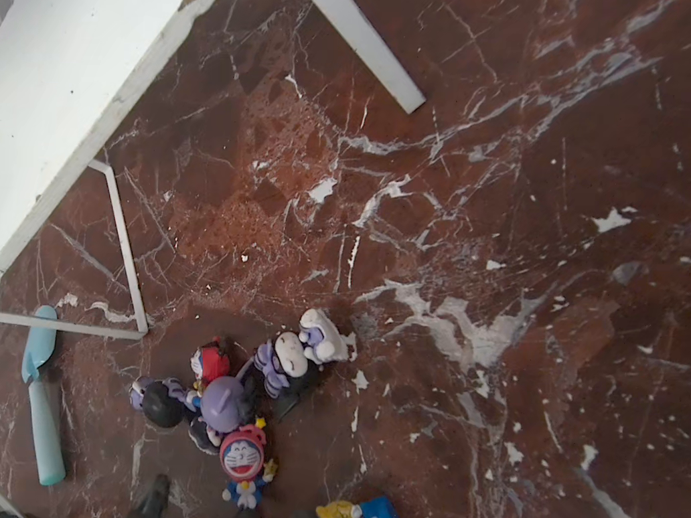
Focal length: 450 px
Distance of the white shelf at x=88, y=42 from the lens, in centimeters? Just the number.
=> 22
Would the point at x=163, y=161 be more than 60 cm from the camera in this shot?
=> No
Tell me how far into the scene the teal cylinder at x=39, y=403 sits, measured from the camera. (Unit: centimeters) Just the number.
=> 42
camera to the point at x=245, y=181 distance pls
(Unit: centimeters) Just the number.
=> 37
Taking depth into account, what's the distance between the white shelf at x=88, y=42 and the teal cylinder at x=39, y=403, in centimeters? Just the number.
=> 38
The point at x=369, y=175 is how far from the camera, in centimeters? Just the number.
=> 32
